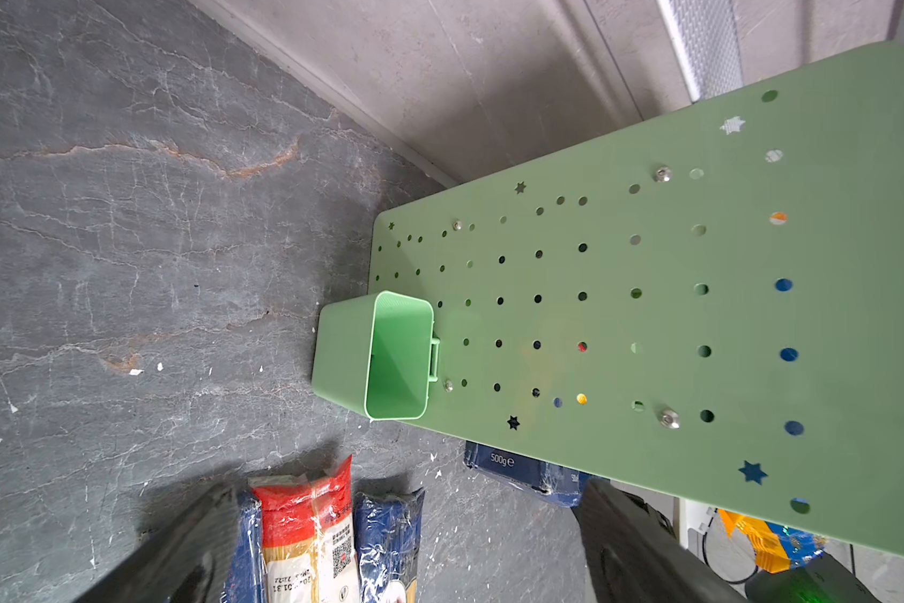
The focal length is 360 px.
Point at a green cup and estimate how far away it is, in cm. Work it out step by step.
Pixel: (395, 365)
Edges: (316, 347), (438, 362)
Size in pixels = √((438 - 316)² + (362 - 347)²) = 123 px
Physical size ≈ 11.0 cm
Depth = focal length · physical size / size in pixels = 360 · 11.0 / 123 = 32.2 cm
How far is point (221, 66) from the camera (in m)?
0.300
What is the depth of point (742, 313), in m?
0.175
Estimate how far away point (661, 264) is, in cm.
20.2
